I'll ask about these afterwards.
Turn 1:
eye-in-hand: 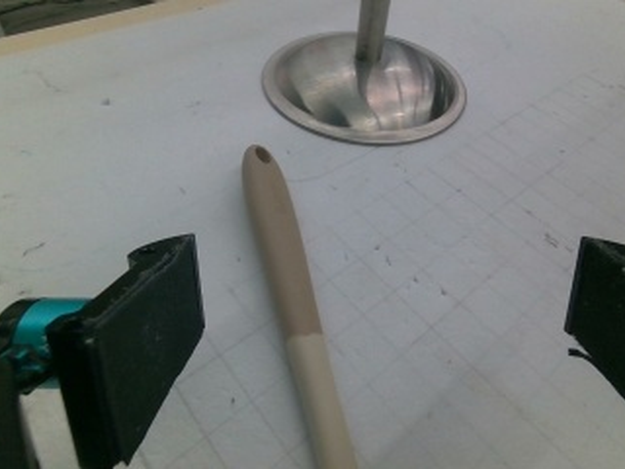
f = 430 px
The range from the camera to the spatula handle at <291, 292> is 18.3cm.
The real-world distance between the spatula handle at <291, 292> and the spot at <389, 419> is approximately 6.4cm.
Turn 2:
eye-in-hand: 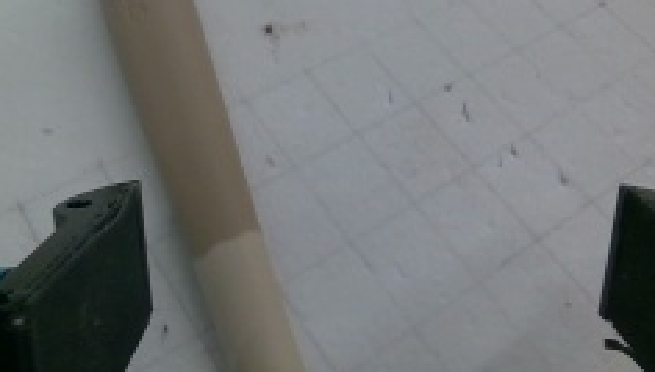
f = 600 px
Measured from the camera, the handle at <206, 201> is 13.2cm away.
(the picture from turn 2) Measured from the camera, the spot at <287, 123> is 15.6cm away.
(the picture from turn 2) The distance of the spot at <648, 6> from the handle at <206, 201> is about 15.7cm.
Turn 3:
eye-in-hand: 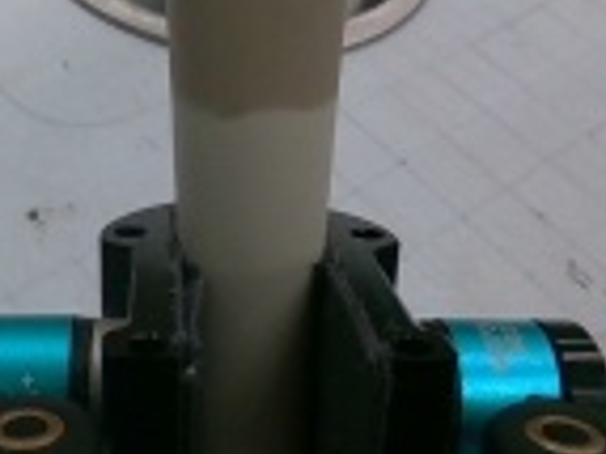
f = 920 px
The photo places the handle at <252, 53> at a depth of 7.6cm.
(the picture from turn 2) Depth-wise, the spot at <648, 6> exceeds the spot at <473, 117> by 3.2cm.
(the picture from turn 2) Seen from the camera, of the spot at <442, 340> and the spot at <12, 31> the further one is the spot at <12, 31>.
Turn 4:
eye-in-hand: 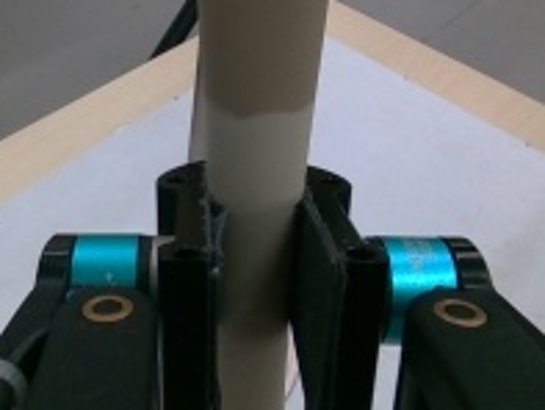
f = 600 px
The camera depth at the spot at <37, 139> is 49.0cm.
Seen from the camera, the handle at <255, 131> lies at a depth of 8.3cm.
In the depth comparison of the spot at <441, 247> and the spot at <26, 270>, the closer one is the spot at <441, 247>.
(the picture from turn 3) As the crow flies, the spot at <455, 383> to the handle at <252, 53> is 3.2cm.
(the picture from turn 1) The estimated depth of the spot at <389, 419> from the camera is 16.1cm.
